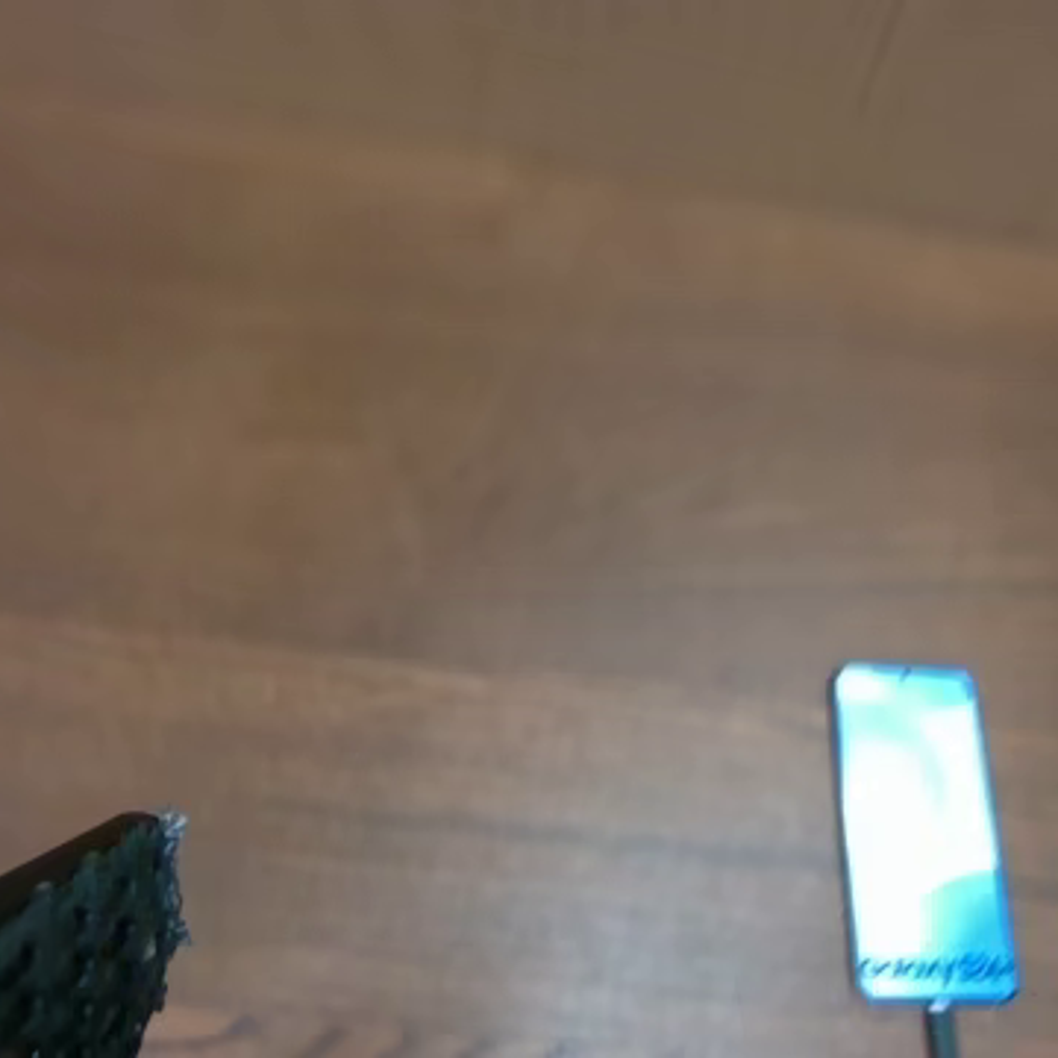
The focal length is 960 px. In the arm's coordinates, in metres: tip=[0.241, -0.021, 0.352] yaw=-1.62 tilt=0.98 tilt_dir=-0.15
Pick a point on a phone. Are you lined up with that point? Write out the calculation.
Phone: pixel (921, 850)
Where the gripper would land if lowered straight down: (508, 1026)
Error right in the image ~ 0.189 m
Error up in the image ~ 0.076 m
Image right, in the arm's axes = (cos(yaw), sin(yaw)) = (cos(-1.62), sin(-1.62)) = (-0.049, -0.999)
Image up, in the arm's axes = (-sin(yaw), cos(yaw)) = (0.999, -0.049)
Move = error right * image right + error up * image up = 0.189 * (-0.049, -0.999) + 0.076 * (0.999, -0.049) = (0.067, -0.193) m
Goal = tip + move = (0.241, -0.021) + (0.067, -0.193) = (0.308, -0.214) m
Length of the move = sqrt(0.067**2 + (-0.193)**2) = 0.204 m
Lined up (within 0.02 m)? 0.204 >= 0.02, so no
